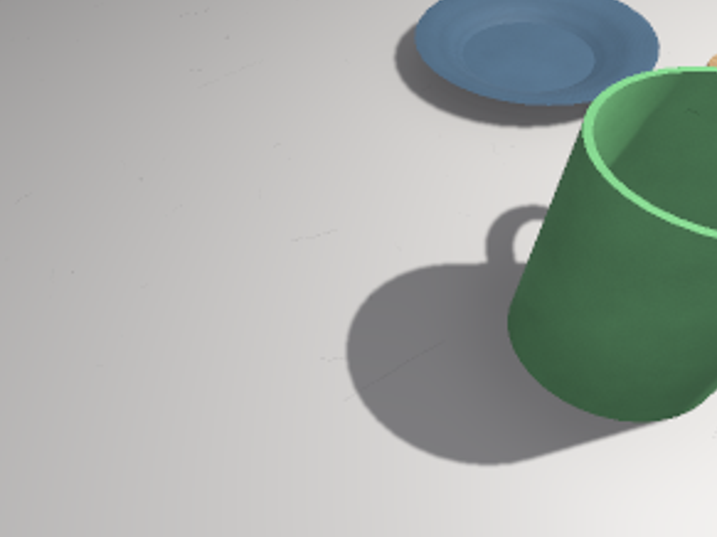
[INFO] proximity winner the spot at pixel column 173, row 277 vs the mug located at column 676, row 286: the mug located at column 676, row 286
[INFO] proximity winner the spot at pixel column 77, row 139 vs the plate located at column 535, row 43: the spot at pixel column 77, row 139
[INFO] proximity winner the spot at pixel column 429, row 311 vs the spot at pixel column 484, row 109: the spot at pixel column 429, row 311
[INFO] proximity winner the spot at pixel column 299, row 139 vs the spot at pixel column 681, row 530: the spot at pixel column 681, row 530
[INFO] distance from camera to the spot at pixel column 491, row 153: 36.8 cm
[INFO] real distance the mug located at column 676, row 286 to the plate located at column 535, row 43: 27.7 cm
